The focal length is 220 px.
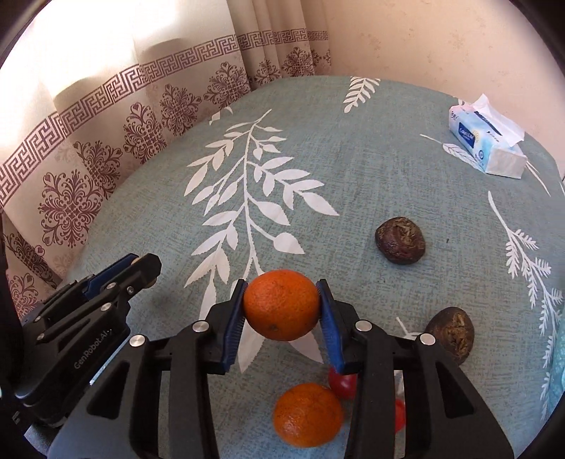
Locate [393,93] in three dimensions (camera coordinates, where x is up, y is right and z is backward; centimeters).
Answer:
(26.4, 21.7, -30.9)

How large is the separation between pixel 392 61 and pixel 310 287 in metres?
1.08

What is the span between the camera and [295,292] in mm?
101

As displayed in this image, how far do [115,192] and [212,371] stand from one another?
0.30 metres

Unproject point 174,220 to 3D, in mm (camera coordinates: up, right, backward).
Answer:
(12, -117, -221)

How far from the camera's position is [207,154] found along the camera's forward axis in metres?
0.28

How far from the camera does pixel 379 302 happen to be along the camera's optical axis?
5.23 inches

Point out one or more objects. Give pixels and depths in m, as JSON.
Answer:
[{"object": "orange", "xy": [281, 304], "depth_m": 0.097}]

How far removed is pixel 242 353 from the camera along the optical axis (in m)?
0.13

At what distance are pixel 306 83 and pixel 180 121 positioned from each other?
30.2 centimetres

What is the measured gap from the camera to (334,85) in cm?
36.9

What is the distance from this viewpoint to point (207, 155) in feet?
0.92

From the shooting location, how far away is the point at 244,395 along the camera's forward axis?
108mm

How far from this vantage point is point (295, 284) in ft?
0.34

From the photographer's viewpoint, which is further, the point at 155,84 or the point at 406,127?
the point at 155,84

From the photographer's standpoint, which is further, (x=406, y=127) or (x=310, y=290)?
(x=406, y=127)

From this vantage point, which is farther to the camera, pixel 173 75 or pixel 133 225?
pixel 173 75

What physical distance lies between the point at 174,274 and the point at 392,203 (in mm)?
210
